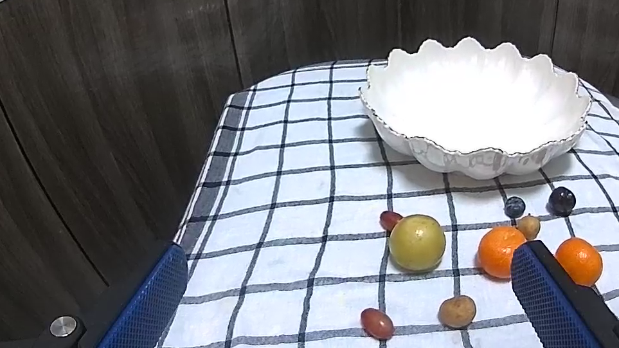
Q1. For a person standing where the camera is and facing the same way, which hand, left or right, is farther from the yellow-green fruit near (416, 240)?
A1. Left

Q2. If the camera pans left, does the white scalloped bowl near (469, 109) leave the frame earlier or later than whatever is at the centre right now?
A2. Earlier

